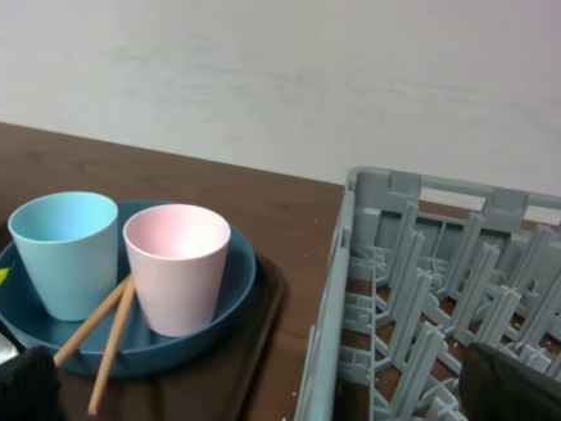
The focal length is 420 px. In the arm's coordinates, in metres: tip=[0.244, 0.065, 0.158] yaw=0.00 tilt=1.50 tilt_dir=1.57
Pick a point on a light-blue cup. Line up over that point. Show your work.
Light-blue cup: at (63, 250)
Where the gripper would land: below the picture
Error right in the picture ≈ -0.121 m
Error up in the picture ≈ 0.168 m
Picture right, in the arm's axes = (cos(yaw), sin(yaw)) = (cos(0.00), sin(0.00)) = (1.000, 0.000)
Picture up, in the arm's axes = (-sin(yaw), cos(yaw)) = (0.000, 1.000)
Move = error right · picture right + error up · picture up = -0.121 · (1.000, 0.000) + 0.168 · (0.000, 1.000) = (-0.121, 0.168) m
Goal = tip + move = (0.244, 0.065) + (-0.121, 0.168) = (0.123, 0.233) m
Distance to move = √((-0.121)² + 0.168²) = 0.207 m
Lined up already (within 0.02 m)? 0.207 ≥ 0.02, so no
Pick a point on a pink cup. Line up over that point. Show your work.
Pink cup: at (175, 267)
Where the gripper would land: below the picture
Error right in the picture ≈ -0.045 m
Error up in the picture ≈ 0.156 m
Picture right, in the arm's axes = (cos(yaw), sin(yaw)) = (cos(0.00), sin(0.00)) = (1.000, 0.000)
Picture up, in the arm's axes = (-sin(yaw), cos(yaw)) = (0.000, 1.000)
Move = error right · picture right + error up · picture up = -0.045 · (1.000, 0.000) + 0.156 · (0.000, 1.000) = (-0.045, 0.156) m
Goal = tip + move = (0.244, 0.065) + (-0.045, 0.156) = (0.199, 0.221) m
Distance to move = √((-0.045)² + 0.156²) = 0.162 m
Lined up already (within 0.02 m)? 0.162 ≥ 0.02, so no
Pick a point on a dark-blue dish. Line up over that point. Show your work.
Dark-blue dish: at (233, 277)
Where the gripper would land: below the picture
Error right in the picture ≈ -0.010 m
Error up in the picture ≈ 0.230 m
Picture right, in the arm's axes = (cos(yaw), sin(yaw)) = (cos(0.00), sin(0.00)) = (1.000, 0.000)
Picture up, in the arm's axes = (-sin(yaw), cos(yaw)) = (0.000, 1.000)
Move = error right · picture right + error up · picture up = -0.010 · (1.000, 0.000) + 0.230 · (0.000, 1.000) = (-0.010, 0.230) m
Goal = tip + move = (0.244, 0.065) + (-0.010, 0.230) = (0.234, 0.295) m
Distance to move = √((-0.010)² + 0.230²) = 0.230 m
Lined up already (within 0.02 m)? 0.230 ≥ 0.02, so no
